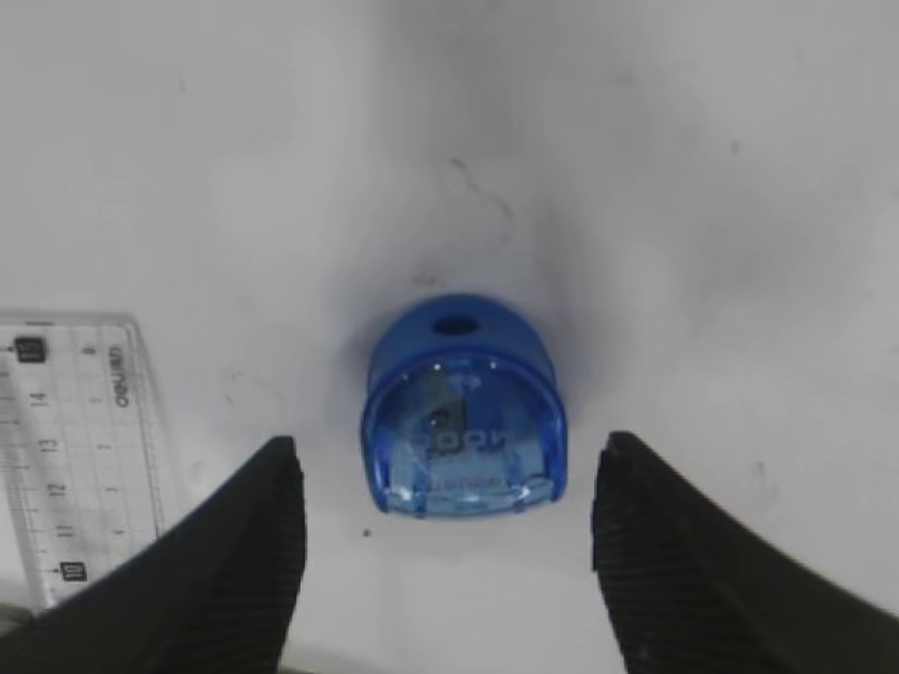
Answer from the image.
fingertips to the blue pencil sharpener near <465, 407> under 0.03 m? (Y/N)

Y.

